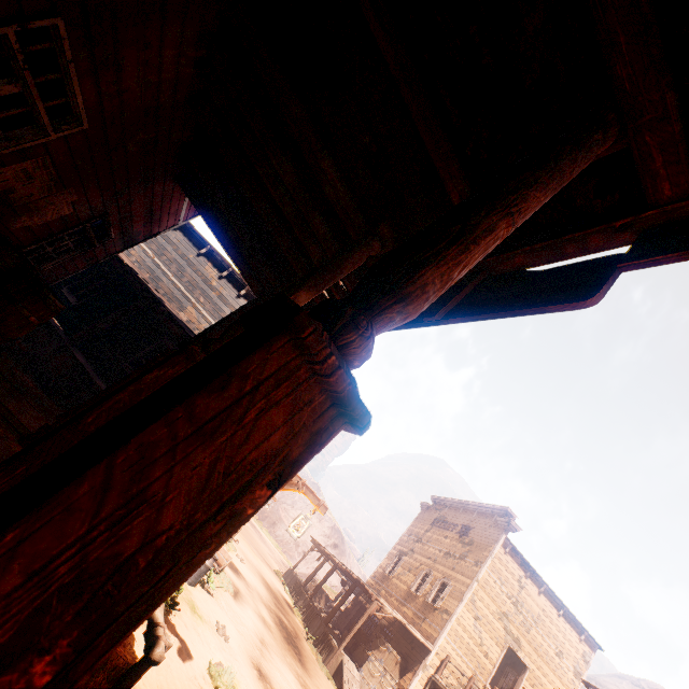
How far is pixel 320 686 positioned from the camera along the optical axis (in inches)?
496

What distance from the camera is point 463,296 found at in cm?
254

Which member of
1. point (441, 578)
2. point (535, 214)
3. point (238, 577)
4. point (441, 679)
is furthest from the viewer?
point (441, 578)

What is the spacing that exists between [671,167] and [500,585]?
77.7 feet

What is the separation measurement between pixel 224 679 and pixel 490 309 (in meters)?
7.75

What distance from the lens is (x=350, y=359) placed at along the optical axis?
2.97ft

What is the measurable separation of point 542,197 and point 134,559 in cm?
166

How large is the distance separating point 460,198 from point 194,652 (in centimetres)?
814

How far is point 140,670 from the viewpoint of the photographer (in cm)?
329

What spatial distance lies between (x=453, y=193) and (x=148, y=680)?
264 inches

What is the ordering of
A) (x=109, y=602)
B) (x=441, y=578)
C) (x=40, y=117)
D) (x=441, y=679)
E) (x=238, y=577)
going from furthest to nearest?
1. (x=441, y=578)
2. (x=441, y=679)
3. (x=238, y=577)
4. (x=40, y=117)
5. (x=109, y=602)

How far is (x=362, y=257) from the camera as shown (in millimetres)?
3336

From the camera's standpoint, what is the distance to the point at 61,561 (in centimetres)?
54

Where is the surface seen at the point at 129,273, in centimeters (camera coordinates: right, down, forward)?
(-709, -233, 1138)

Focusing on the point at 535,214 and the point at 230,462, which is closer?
the point at 230,462

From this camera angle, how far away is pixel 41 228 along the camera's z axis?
5230 mm

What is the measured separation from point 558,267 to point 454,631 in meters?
22.3

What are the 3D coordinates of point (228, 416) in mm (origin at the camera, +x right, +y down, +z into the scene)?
(-225, 139, 668)

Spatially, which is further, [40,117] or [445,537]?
[445,537]

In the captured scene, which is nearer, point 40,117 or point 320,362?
point 320,362

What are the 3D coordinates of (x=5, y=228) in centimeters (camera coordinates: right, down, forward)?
(-463, -158, 471)

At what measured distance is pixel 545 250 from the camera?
90.1 inches

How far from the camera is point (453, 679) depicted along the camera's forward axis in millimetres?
17016
